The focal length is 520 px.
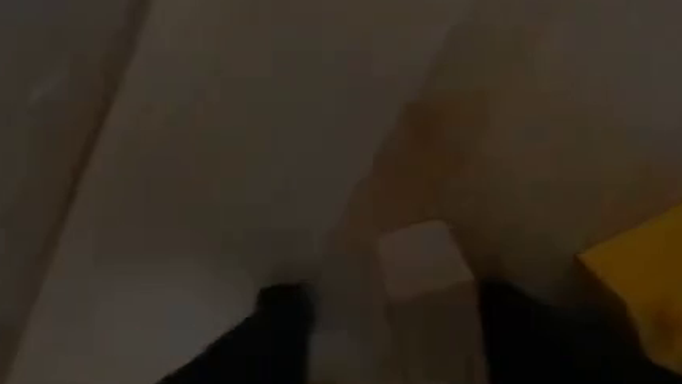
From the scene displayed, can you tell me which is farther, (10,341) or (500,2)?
(10,341)

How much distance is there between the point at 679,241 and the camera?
0.290 feet

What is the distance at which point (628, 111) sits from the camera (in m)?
0.090

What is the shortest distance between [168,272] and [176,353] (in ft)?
0.064

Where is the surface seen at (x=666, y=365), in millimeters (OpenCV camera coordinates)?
(56, 30, 85)

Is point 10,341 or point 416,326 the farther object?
point 10,341

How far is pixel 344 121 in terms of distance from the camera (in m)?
0.090

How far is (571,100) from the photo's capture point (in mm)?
89

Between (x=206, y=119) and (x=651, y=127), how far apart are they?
0.258 ft

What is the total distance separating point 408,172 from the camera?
94mm

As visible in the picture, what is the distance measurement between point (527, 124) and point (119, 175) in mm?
74

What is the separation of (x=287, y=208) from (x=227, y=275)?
0.063 feet

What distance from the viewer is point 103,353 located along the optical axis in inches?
4.27

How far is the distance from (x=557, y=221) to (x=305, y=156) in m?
0.049

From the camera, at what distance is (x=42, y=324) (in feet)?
0.348

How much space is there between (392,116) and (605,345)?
49 mm

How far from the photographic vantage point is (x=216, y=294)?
0.103 metres

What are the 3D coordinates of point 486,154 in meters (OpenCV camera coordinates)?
(0.026, -0.007, 0.092)

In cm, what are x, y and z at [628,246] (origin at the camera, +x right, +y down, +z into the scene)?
(5.4, 1.0, 9.4)

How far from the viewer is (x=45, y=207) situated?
0.096 metres
